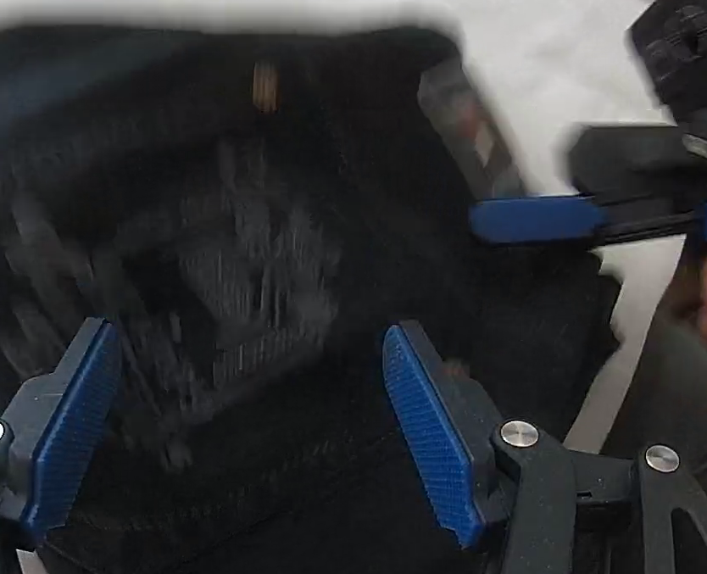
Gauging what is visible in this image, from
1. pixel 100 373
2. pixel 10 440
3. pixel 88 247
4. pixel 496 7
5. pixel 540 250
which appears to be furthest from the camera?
pixel 496 7

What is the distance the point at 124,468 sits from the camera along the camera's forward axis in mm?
141

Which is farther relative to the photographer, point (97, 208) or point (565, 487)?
point (97, 208)

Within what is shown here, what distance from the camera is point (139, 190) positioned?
0.554ft

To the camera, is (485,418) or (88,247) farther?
(88,247)

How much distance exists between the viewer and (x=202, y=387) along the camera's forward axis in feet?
0.530

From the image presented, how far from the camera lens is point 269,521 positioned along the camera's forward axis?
0.513ft

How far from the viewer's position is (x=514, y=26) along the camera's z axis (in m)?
0.464

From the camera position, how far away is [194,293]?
170mm

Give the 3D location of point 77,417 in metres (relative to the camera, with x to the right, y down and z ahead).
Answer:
(-0.049, 0.026, 0.086)

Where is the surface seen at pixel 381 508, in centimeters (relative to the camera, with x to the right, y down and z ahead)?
(1.2, 7.8, 17.5)

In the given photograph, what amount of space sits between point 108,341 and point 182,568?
8.0cm

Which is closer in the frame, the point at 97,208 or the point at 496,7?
the point at 97,208

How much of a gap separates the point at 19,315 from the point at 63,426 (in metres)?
0.085

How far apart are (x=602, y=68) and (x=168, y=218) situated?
0.543m

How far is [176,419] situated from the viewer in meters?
0.154

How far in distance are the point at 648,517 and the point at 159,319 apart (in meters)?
0.147

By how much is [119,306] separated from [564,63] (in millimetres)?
485

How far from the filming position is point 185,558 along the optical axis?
140mm

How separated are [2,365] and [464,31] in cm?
41.8

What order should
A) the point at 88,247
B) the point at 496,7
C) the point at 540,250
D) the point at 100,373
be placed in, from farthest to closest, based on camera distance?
the point at 496,7
the point at 540,250
the point at 88,247
the point at 100,373

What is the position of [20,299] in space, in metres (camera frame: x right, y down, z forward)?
(-0.104, 0.007, 0.142)

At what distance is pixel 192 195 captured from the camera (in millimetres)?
180
